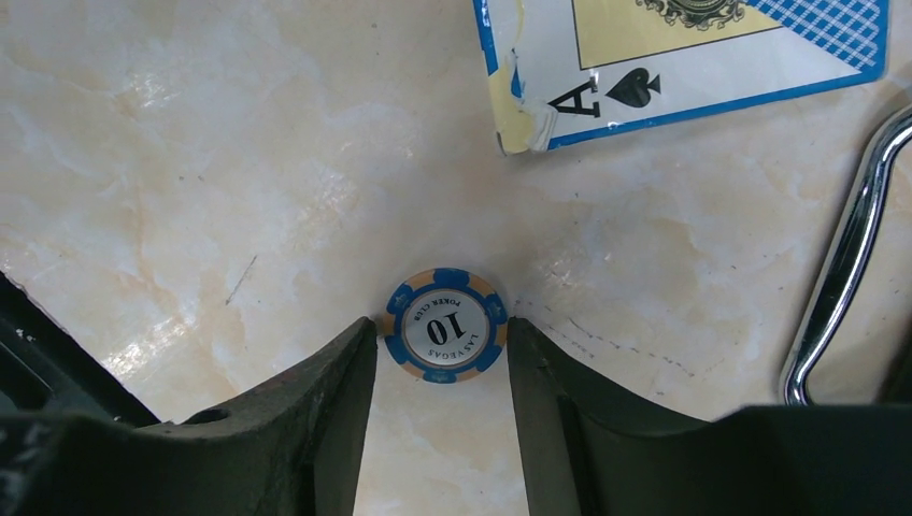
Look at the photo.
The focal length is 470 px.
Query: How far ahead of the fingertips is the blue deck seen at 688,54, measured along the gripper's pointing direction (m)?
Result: Around 0.025 m.
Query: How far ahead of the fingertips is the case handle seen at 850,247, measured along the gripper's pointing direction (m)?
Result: Around 0.010 m.
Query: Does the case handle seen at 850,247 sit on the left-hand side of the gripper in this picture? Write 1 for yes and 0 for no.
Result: 0
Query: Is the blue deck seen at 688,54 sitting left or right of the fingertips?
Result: Right.
